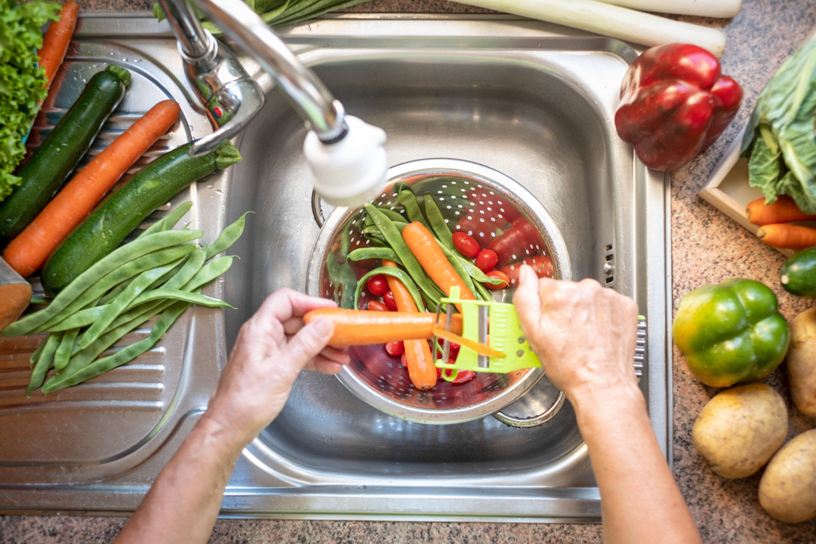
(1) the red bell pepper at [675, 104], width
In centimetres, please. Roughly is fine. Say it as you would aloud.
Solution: nine centimetres
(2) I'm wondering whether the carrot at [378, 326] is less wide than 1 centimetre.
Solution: no
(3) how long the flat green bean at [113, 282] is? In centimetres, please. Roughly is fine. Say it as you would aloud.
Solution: seventeen centimetres
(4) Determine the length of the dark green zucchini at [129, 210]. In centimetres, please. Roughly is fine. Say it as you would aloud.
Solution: twenty centimetres
